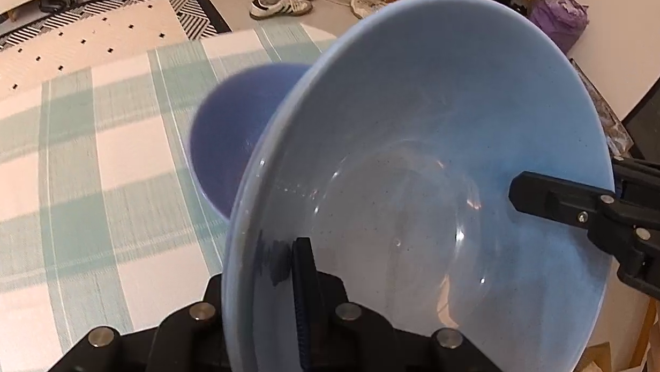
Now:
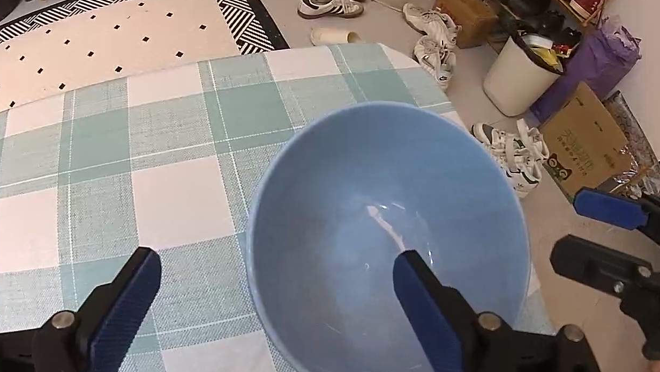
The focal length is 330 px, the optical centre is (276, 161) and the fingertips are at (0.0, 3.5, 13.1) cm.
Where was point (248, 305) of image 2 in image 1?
[186, 222]
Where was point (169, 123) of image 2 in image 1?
[125, 96]
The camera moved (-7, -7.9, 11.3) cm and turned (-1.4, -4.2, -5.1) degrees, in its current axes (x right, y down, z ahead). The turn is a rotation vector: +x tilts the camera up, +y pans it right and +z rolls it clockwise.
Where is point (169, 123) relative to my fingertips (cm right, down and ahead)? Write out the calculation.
In image 1: (125, 96)
Lens distortion: too large to triangulate
Estimated depth ≈ 35.5 cm
Right of the camera ≈ -12.0 cm
Down from the camera ≈ -4.2 cm
Offset = (right, down, depth) − fingertips = (-12.0, -4.2, 35.5) − (0.0, 3.5, 13.1) = (-12.0, -7.7, 22.4) cm
Between the fingers? no
